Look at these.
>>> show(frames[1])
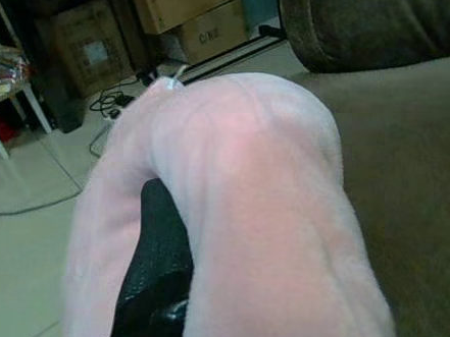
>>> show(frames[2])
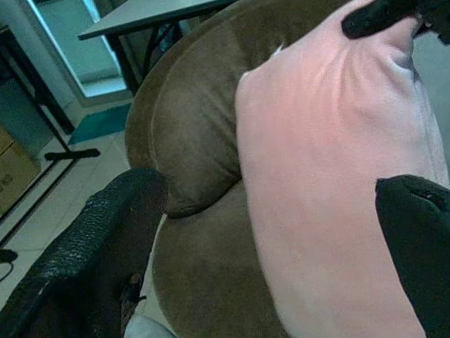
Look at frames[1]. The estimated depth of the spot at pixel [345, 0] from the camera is 0.551 metres.
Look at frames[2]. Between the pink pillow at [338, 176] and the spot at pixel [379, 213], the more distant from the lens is the pink pillow at [338, 176].
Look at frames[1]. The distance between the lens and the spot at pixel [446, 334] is 0.242 metres.
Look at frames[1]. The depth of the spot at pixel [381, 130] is 0.401 metres.
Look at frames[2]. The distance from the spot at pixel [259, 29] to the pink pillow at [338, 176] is 0.479 metres.
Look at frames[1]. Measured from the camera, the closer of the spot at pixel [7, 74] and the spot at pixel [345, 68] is the spot at pixel [345, 68].
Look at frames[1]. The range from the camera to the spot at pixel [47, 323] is 0.853 metres.
